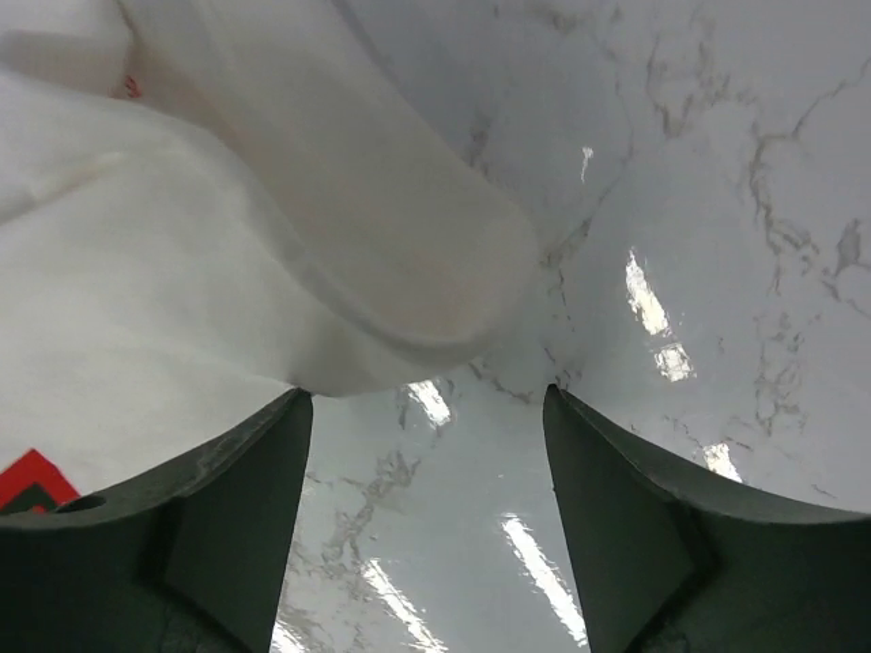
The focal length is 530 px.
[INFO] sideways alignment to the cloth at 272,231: 39 mm to the left
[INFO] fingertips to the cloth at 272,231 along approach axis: 27 mm
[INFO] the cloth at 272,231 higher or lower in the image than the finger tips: higher
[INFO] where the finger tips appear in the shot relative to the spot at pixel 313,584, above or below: above
